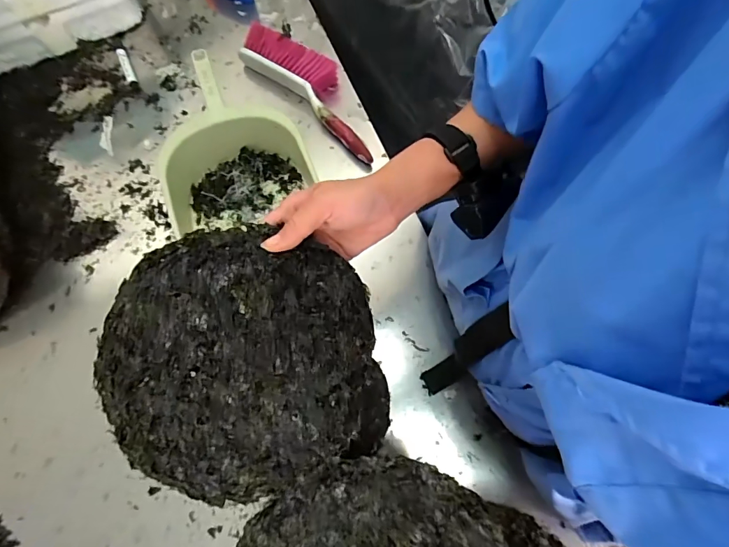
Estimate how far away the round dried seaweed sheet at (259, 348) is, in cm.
30.7
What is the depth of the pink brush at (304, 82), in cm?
73.1
